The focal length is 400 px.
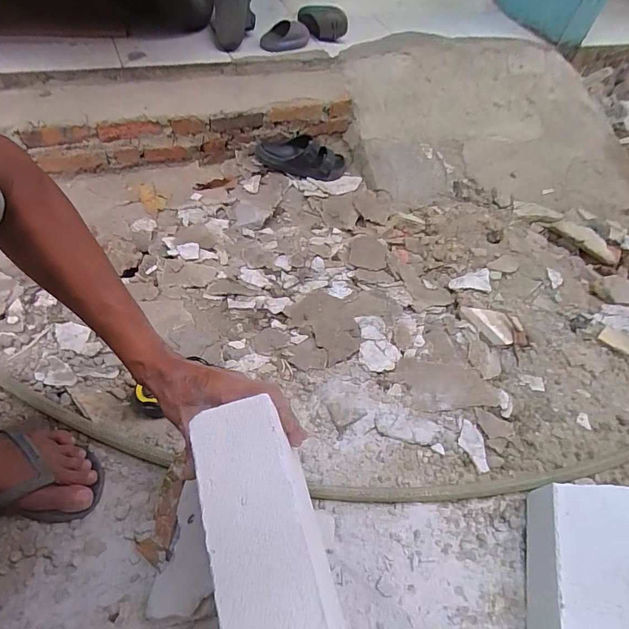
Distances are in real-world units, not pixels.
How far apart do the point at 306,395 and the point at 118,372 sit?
0.324 meters

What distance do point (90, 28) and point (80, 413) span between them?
1.062 meters

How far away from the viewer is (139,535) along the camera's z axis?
0.479 m

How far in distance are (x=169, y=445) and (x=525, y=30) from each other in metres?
1.699

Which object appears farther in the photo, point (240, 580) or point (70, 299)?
point (70, 299)

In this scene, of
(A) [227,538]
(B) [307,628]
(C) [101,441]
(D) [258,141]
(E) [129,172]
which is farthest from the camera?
(D) [258,141]

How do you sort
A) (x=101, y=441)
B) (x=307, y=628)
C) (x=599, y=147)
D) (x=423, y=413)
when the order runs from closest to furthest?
(x=307, y=628), (x=101, y=441), (x=423, y=413), (x=599, y=147)

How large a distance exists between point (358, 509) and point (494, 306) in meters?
0.567

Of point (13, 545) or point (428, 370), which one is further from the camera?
point (428, 370)

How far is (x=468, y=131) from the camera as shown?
134.6 cm

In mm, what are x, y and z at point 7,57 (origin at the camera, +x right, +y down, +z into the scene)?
(-718, -593, 934)

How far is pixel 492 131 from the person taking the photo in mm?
1346

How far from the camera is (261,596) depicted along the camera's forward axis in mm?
256

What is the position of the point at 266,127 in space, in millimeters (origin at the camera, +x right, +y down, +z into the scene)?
(-136, -483, 1107)

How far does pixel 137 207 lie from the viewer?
3.176 feet

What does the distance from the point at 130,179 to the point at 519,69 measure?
4.299 ft

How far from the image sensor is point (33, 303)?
704mm

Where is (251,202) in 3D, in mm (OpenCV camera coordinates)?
(-167, -277, 1038)

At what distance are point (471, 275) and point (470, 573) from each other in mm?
639

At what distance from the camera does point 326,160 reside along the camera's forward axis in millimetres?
1154

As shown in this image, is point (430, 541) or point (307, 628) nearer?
point (307, 628)

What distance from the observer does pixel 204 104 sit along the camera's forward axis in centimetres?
102.5

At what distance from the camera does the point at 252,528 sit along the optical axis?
0.281m
